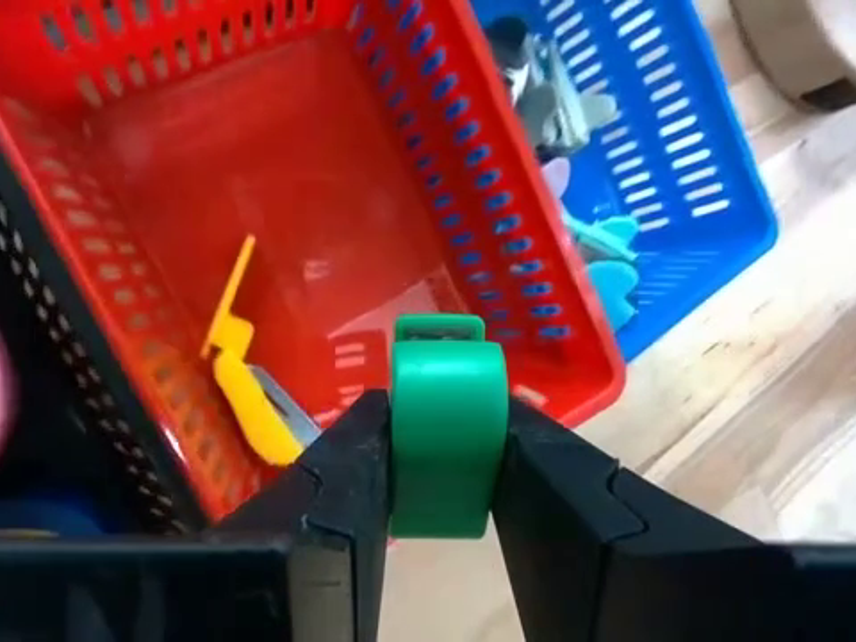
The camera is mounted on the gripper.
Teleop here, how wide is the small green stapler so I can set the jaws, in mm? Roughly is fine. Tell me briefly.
Close to 18 mm.
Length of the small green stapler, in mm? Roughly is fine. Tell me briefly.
Approximately 39 mm.
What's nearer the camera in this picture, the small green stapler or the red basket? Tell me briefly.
Closer: the small green stapler
